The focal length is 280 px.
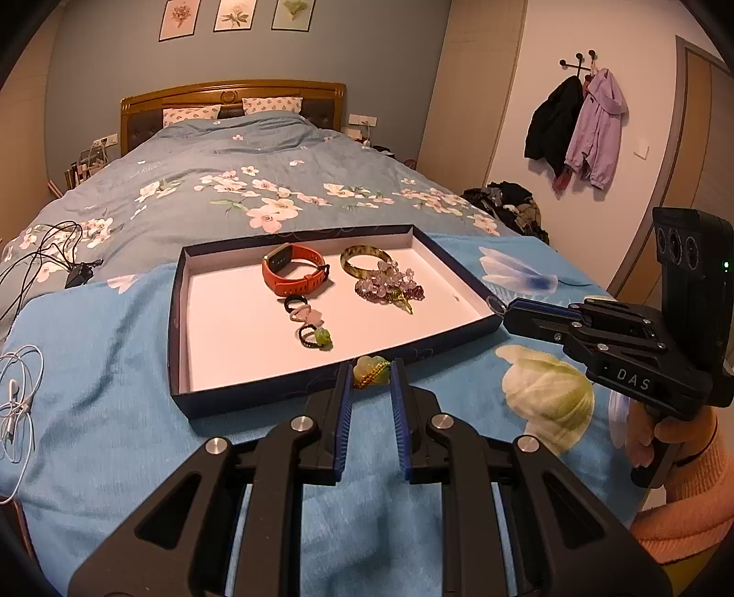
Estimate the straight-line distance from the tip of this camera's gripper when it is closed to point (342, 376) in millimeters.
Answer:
25

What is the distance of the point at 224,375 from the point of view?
0.610 feet

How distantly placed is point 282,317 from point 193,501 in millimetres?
206

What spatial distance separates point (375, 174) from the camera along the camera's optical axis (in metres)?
1.044

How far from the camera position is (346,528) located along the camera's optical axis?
0.120 m

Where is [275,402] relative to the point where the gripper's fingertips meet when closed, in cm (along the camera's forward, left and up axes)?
(4.8, 6.5, -3.8)

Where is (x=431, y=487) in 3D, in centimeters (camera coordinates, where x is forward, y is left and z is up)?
(14.8, -3.9, -12.2)

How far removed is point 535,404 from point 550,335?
104 millimetres

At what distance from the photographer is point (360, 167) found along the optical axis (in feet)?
3.615

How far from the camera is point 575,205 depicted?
1.285 m

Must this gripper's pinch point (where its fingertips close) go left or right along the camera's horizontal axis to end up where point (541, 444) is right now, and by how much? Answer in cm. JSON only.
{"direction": "right", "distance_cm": 5.0}

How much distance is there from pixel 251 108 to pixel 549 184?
2.046 metres

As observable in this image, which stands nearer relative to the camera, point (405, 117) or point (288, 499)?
point (288, 499)

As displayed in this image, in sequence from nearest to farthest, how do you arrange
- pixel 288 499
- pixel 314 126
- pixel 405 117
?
pixel 288 499, pixel 314 126, pixel 405 117

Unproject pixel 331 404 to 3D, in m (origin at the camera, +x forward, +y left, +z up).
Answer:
(0.091, 0.013, -0.037)

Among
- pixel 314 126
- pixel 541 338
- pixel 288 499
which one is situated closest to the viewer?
pixel 288 499

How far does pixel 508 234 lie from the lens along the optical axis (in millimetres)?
780

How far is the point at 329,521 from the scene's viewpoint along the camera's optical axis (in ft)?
0.398

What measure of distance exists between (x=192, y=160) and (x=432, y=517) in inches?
42.91

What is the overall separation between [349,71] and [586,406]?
8.237ft

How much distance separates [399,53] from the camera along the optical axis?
69.29 inches

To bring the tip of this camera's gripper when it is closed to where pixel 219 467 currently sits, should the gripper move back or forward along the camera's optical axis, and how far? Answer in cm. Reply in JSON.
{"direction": "back", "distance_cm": 7.3}

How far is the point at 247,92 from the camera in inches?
59.55

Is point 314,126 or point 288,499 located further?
point 314,126

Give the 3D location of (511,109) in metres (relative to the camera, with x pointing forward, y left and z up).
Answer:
(1.484, -0.995, 1.310)

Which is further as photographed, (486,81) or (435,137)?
(435,137)
